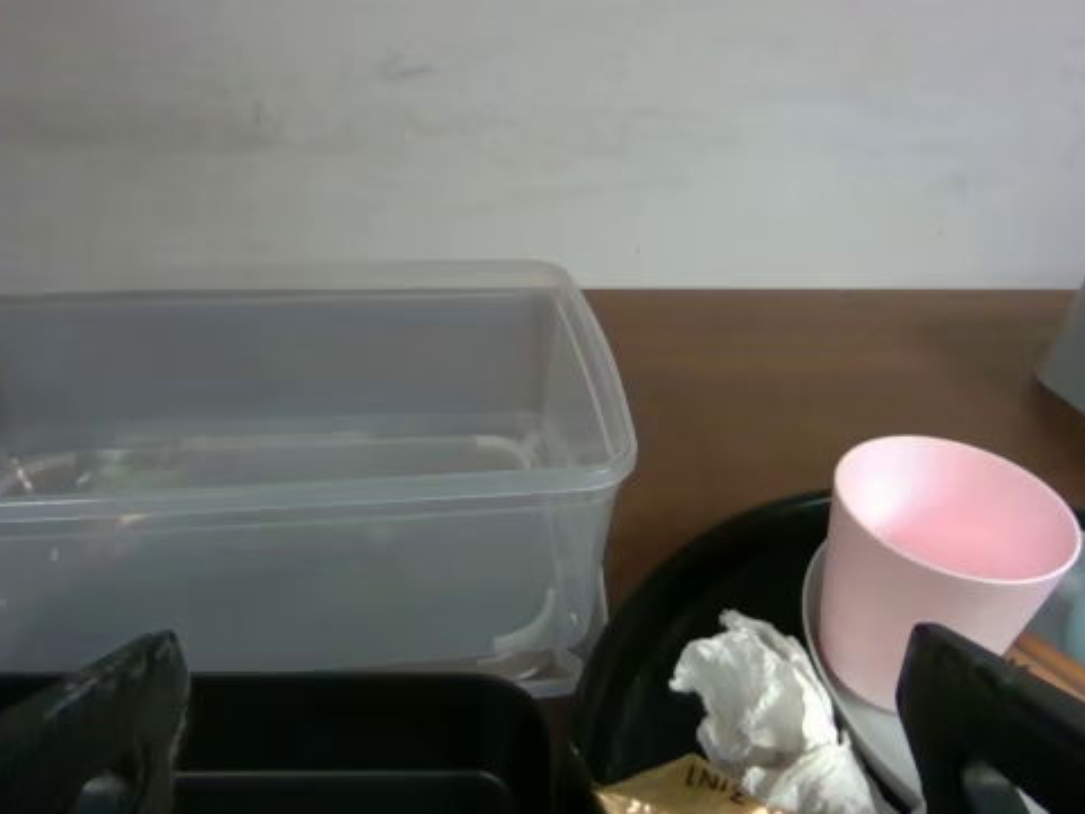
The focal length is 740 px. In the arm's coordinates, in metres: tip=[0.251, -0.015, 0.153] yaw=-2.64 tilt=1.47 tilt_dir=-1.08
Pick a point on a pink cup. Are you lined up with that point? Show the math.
Pink cup: pixel (952, 541)
Where the gripper would land if lowered vertically: below the image
Error right in the image ≈ 0.161 m
Error up in the image ≈ 0.150 m
Image right, in the arm's axes = (cos(yaw), sin(yaw)) = (cos(-2.64), sin(-2.64)) = (-0.877, -0.481)
Image up, in the arm's axes = (-sin(yaw), cos(yaw)) = (0.481, -0.877)
Move = error right · image right + error up · image up = 0.161 · (-0.877, -0.481) + 0.150 · (0.481, -0.877) = (-0.069, -0.209) m
Goal = tip + move = (0.251, -0.015) + (-0.069, -0.209) = (0.182, -0.224) m
Distance to move = √((-0.069)² + (-0.209)²) = 0.220 m
Lined up (within 0.02 m)? 0.220 ≥ 0.02, so no
